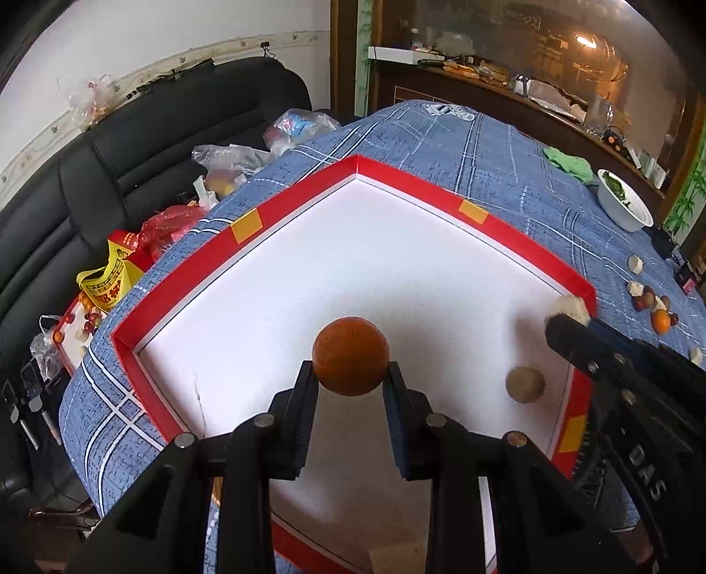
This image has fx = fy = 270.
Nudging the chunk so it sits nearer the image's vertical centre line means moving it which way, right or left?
left
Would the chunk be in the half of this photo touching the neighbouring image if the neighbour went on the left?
no
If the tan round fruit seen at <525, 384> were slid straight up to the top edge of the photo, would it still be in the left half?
no
